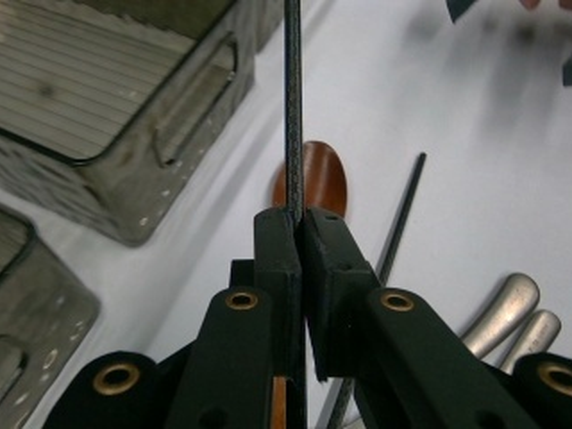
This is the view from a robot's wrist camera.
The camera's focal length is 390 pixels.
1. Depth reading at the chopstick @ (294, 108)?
11.1 cm
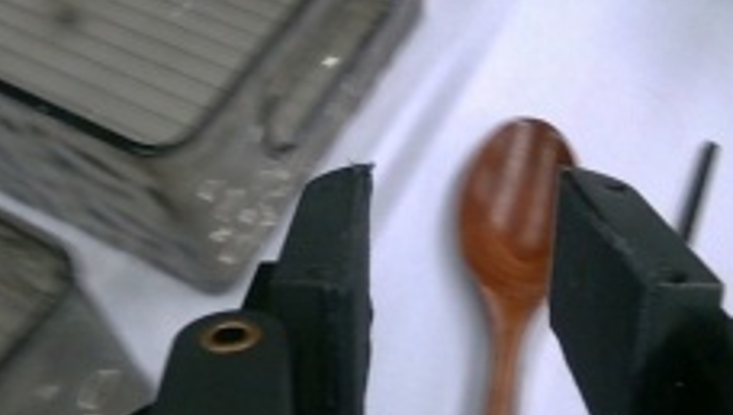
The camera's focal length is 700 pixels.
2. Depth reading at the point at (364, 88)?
25.7 cm
